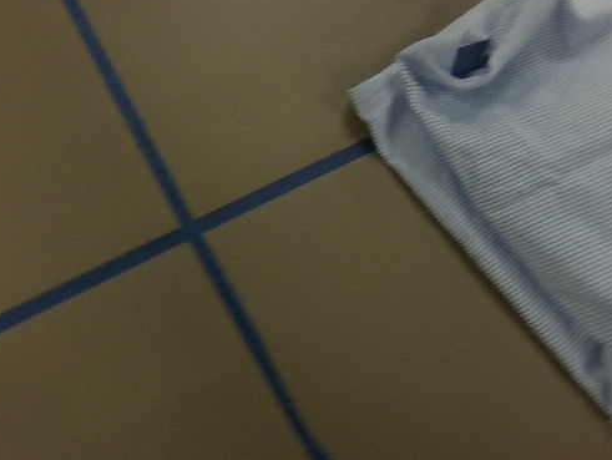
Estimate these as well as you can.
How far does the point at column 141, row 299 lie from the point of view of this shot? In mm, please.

330mm or so.

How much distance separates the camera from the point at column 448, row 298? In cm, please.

Estimated at 35.1cm.

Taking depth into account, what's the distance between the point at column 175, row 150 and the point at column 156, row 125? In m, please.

Around 0.021m.

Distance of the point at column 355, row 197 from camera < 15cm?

No.

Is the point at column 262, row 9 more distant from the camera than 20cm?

Yes.

